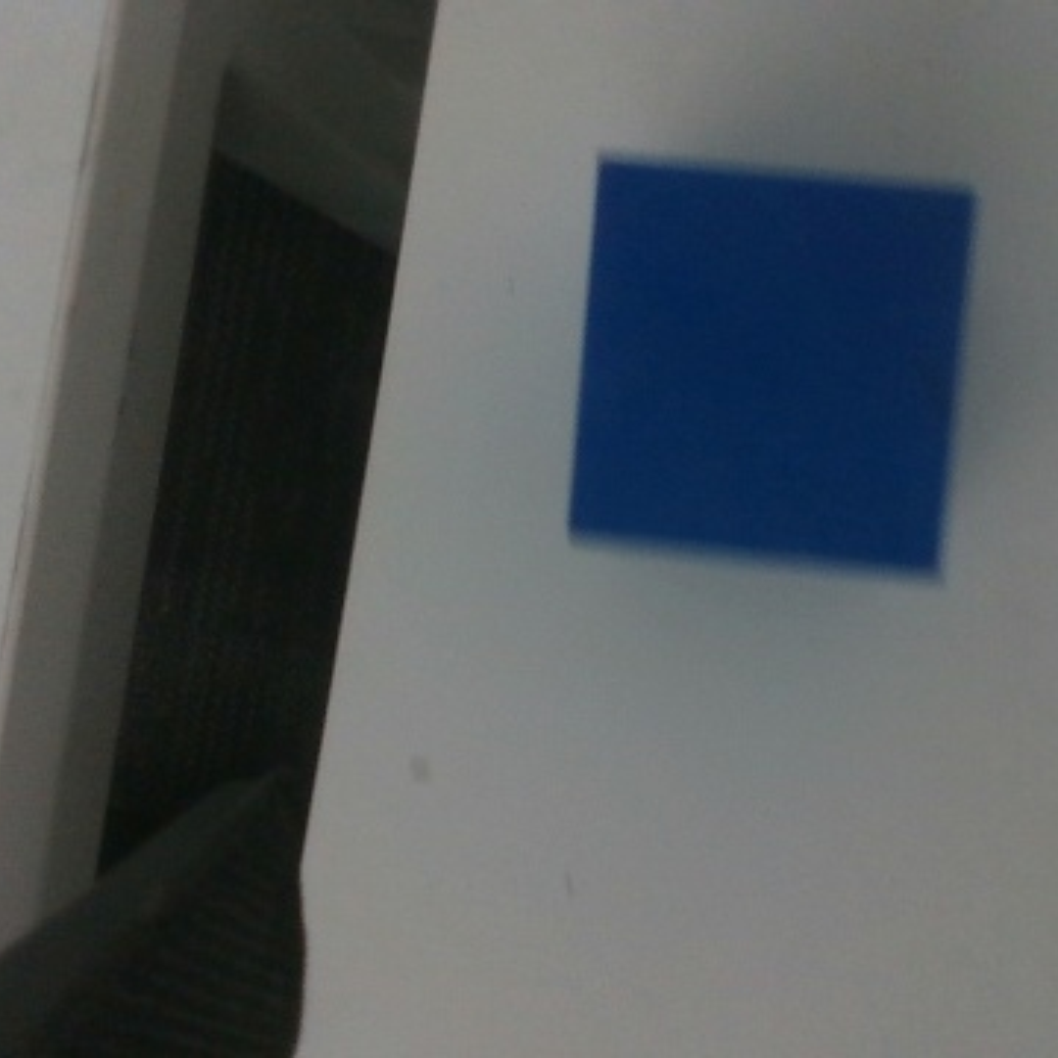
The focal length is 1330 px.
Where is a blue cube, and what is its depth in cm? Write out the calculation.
Location: (771, 360)
Edges: (582, 346), (956, 384)
Size in the image = √((956 - 582)² + (384 - 346)²) = 376 px
Real size ≈ 5.3 cm
Depth = focal length · real size / size in the image = 1330 · 5.3 / 376 = 18.7 cm
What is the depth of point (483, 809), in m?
0.232
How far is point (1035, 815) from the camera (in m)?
0.226
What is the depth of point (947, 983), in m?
0.228
